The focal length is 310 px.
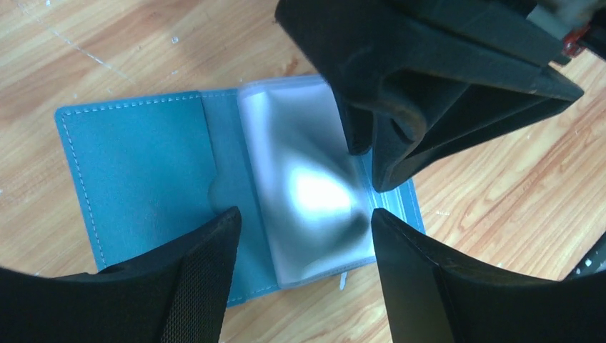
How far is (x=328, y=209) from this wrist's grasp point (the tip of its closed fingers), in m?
0.012

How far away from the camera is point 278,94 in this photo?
0.492 ft

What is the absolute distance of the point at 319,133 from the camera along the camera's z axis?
0.156m

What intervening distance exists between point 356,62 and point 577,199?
0.240 meters

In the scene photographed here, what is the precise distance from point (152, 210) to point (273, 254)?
0.200 ft

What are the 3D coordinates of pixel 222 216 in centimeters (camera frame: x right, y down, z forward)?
(-3.6, 1.8, 12.9)

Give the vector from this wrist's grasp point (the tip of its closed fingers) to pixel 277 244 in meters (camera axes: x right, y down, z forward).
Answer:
(-0.014, 0.016, 0.001)

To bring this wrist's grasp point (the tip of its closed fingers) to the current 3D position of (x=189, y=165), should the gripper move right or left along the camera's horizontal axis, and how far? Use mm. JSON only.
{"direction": "left", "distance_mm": 57}

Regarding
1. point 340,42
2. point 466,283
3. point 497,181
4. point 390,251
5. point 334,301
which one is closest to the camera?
point 340,42

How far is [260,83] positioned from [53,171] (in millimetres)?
103

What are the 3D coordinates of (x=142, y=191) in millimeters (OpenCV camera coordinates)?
(-78, 8, 144)

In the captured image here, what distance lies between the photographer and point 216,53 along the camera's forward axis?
0.157 meters

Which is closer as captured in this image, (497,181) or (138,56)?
(138,56)

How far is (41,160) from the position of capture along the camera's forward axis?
0.137 meters

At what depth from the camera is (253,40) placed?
0.161m

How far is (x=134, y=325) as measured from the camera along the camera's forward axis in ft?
0.196

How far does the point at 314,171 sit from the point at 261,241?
4.4cm

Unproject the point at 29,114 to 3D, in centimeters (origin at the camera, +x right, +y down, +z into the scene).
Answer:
(-12.6, -2.7, 13.8)

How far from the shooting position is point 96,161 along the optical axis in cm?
14.1

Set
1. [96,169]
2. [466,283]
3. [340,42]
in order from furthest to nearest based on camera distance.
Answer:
1. [96,169]
2. [466,283]
3. [340,42]

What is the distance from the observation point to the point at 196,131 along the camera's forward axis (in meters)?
0.151

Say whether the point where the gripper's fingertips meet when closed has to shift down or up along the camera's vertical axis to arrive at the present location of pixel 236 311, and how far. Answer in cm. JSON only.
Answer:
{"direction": "down", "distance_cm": 4.9}

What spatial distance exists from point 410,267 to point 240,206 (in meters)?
0.090

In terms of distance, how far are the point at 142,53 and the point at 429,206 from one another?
172 mm

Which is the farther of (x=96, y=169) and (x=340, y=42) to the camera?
(x=96, y=169)

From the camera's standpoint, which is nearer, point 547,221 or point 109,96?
point 109,96

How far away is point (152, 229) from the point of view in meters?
0.144
